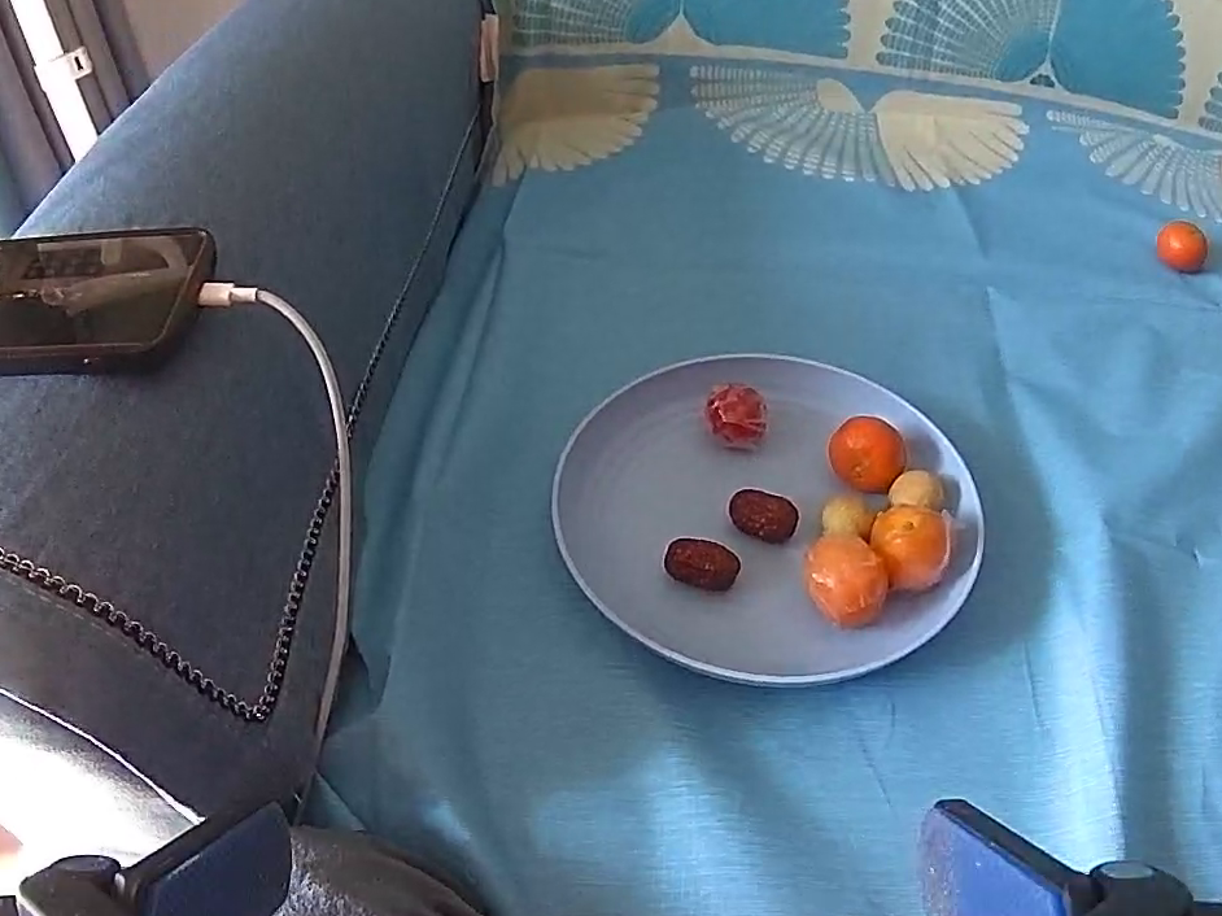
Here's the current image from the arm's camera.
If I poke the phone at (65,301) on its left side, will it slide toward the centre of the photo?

yes

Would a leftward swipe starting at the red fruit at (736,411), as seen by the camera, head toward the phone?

yes

